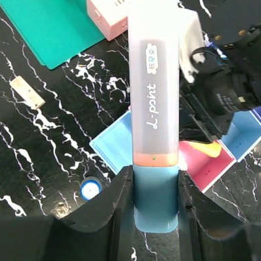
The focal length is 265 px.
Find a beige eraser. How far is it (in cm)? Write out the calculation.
Position in the image: (28, 93)
Endpoints: (12, 79), (40, 107)
Span in the image = √((40 − 12)² + (107 − 79)²) = 40 px
Physical span ≈ 5.8 cm
Distance = focal length × physical span ÷ span in the image = 265 × 5.8 ÷ 40 = 38.4 cm
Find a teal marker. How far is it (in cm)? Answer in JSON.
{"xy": [155, 94], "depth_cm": 12.1}
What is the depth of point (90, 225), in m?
0.068
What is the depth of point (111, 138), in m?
0.436
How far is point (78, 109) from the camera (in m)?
0.432
